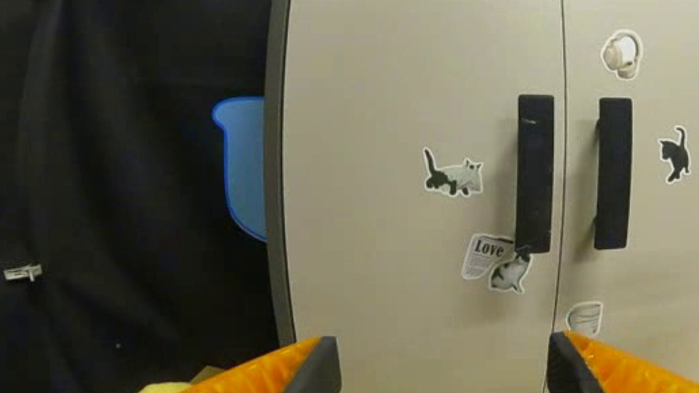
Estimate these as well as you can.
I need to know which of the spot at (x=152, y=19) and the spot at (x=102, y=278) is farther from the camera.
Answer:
The spot at (x=102, y=278)
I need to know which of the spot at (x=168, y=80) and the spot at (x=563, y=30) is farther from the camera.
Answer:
The spot at (x=168, y=80)
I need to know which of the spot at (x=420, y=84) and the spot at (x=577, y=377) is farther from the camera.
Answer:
The spot at (x=420, y=84)
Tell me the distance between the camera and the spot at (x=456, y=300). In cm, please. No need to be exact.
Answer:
38 cm
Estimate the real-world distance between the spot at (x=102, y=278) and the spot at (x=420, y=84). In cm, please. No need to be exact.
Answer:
84 cm
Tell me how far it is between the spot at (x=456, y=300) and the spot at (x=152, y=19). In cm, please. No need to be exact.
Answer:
77 cm
